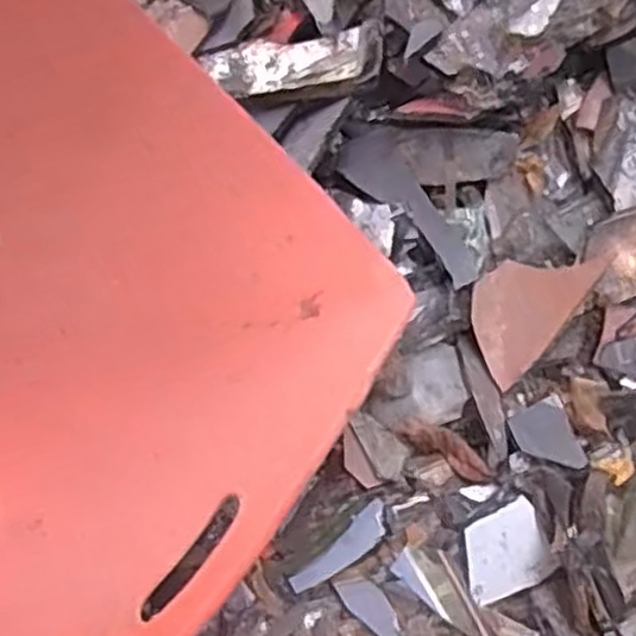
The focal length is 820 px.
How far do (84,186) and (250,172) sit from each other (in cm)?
10.4

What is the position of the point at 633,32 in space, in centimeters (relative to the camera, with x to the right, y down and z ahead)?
(22.5, -20.5, 59.5)

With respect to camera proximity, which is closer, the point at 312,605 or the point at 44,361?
the point at 44,361

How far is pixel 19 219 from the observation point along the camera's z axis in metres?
0.501

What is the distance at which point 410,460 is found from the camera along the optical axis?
0.621 metres

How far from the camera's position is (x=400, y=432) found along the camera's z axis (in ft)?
1.949

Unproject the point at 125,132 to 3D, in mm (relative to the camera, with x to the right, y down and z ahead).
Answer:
(-115, -110, 477)

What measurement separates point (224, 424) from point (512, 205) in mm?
287

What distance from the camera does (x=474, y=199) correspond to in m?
0.639

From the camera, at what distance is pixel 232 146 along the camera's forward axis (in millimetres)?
481

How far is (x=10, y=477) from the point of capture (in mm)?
534

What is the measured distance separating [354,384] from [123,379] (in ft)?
0.535

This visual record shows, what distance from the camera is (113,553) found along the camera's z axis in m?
0.501

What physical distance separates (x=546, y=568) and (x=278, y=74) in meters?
0.405

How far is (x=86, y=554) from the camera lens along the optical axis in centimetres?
51.0

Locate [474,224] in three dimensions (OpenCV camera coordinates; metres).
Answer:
(0.120, -0.072, 0.632)

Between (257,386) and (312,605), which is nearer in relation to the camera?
(257,386)

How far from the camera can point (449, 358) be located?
0.636 m

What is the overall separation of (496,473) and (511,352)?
0.295 feet

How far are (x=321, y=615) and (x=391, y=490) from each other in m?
0.103

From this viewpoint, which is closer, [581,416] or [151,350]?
[151,350]
